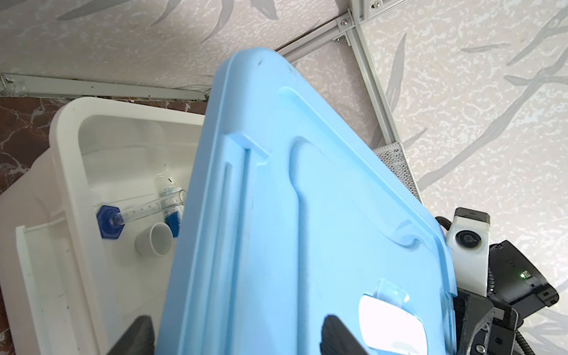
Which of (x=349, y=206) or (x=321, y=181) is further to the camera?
(x=349, y=206)

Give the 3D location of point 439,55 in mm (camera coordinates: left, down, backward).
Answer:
(-307, -232, -634)

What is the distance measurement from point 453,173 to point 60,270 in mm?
708

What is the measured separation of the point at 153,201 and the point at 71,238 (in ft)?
0.93

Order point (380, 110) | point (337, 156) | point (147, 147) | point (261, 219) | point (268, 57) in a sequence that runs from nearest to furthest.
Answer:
1. point (261, 219)
2. point (268, 57)
3. point (337, 156)
4. point (147, 147)
5. point (380, 110)

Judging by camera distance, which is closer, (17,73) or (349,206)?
(349,206)

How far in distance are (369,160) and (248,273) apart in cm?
14.3

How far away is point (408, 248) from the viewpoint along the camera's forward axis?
27.1 centimetres

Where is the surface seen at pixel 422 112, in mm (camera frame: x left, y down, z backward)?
(-286, -130, -663)

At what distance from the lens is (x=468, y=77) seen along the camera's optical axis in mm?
632

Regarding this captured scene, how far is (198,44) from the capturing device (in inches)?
18.76

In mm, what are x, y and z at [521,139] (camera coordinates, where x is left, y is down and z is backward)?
(-446, -70, -634)

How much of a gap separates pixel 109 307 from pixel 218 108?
13.0 centimetres

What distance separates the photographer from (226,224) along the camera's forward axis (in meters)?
0.10

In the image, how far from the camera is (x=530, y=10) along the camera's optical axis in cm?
58.9

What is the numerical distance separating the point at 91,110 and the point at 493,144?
0.71 meters

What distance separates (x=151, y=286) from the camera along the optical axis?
39.0 cm

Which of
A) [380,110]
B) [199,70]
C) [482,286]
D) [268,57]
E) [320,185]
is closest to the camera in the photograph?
[268,57]

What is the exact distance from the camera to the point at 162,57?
1.504 feet

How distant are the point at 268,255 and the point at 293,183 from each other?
41 millimetres

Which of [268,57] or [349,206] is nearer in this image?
[268,57]

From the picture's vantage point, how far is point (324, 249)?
0.528ft

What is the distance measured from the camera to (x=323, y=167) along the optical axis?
17.8 cm
